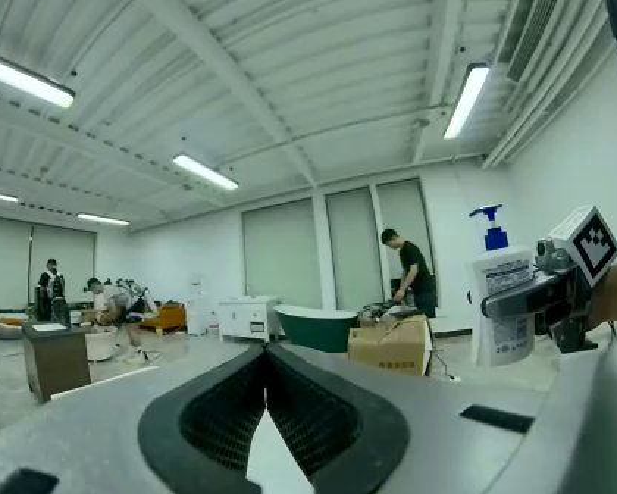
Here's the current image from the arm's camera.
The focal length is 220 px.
Please tell me the depth of point (275, 111) as seen from the camera. Spell it out.
Two hundred thirteen centimetres.
Point (282, 84) or point (265, 203): which one is nearer the camera?
Point (282, 84).
How much distance separates the camera from point (313, 271)? Spell it out.
Three hundred ninety-eight centimetres.
Please tell me the depth of point (341, 197) as seen from the camera. Spell it out.
Three hundred ninety-seven centimetres.
What distance separates point (340, 255) from the camera? Spell it out.
Three hundred ninety-one centimetres.
Based on this photo, what's the distance between point (375, 227) and point (313, 271)? Spell it out.
One hundred thirty centimetres.
What's the distance to point (375, 227) from the camera position? Spell it out.
Three hundred seventy-nine centimetres.
